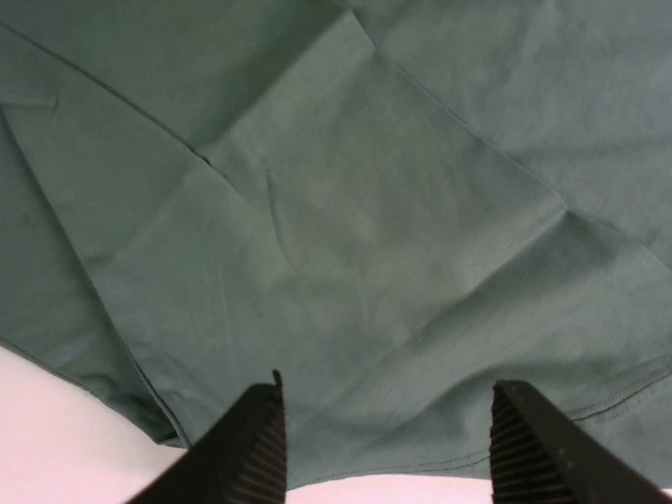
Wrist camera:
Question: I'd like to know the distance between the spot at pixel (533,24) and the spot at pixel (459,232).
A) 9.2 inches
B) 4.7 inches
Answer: B

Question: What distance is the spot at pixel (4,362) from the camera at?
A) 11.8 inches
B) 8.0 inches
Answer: A

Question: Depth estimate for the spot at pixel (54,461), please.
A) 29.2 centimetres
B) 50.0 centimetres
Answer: A

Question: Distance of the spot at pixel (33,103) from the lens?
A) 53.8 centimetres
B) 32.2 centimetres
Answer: B

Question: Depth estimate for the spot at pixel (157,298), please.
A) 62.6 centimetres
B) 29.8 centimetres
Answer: B

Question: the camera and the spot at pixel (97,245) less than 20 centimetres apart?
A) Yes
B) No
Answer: B

